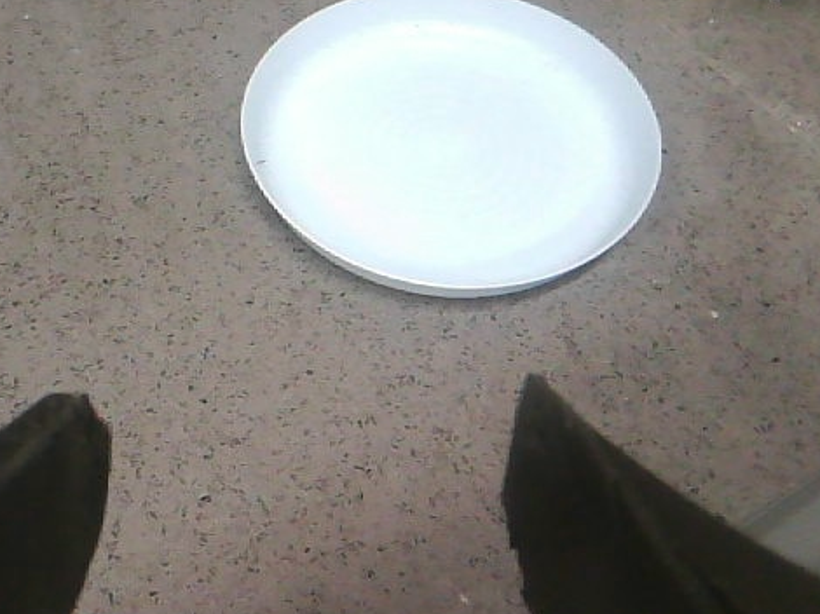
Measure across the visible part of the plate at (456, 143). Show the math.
Real span ~ 18.1 cm
Edge pixels: (243, 141), (660, 141)
Span in the image = 660 - 243 = 417 px
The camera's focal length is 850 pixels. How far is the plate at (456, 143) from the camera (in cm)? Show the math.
Depth = focal length * real span / span in the image = 850 * 18.1 / 417 = 36.9 cm
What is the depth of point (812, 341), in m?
0.34
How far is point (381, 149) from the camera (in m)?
0.39
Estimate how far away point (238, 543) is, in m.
0.29
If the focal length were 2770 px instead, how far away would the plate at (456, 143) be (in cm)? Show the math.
Depth = focal length * real span / span in the image = 2770 * 18.1 / 417 = 120.2 cm
